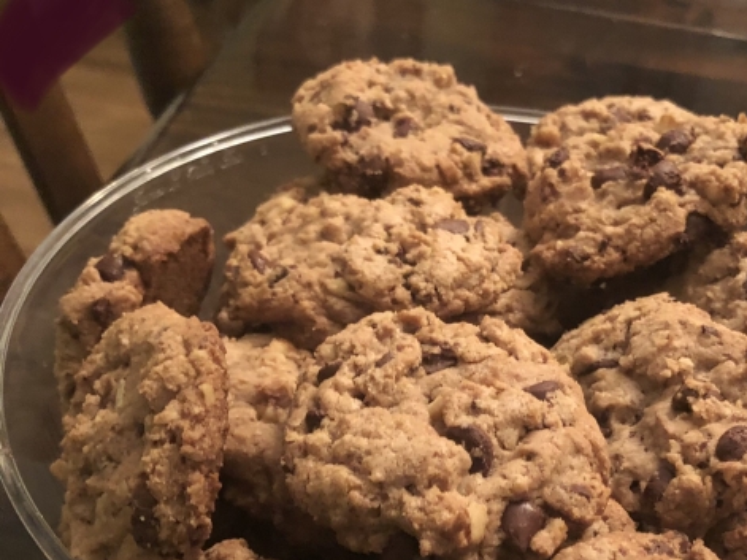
The camera is separated from the chocolate chip at <145, 517> by 31.5 centimetres.
The direct distance between the chocolate chip at <145, 517> and the cookie at <446, 443> works out to 6.7 centimetres.
The depth of the cookie at <446, 443> is 32.7 centimetres.
